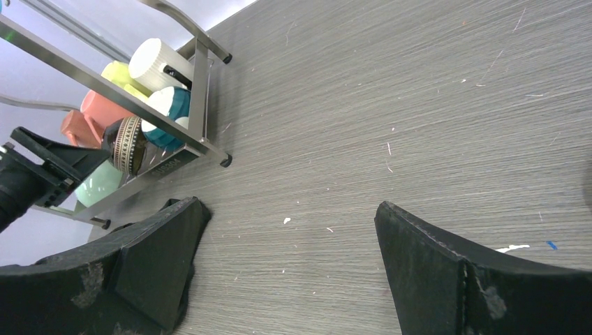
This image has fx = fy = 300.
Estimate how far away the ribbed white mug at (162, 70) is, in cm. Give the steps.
True size: about 12.2 cm
Endpoints: (135, 51), (190, 89)
Apparent size = sqrt((190 - 135)^2 + (89 - 51)^2) = 67 px
Depth = focal length * true size / apparent size = 300 * 12.2 / 67 = 54.6 cm
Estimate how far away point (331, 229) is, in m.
0.345
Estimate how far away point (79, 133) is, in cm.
62.7
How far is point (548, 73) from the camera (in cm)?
27.6
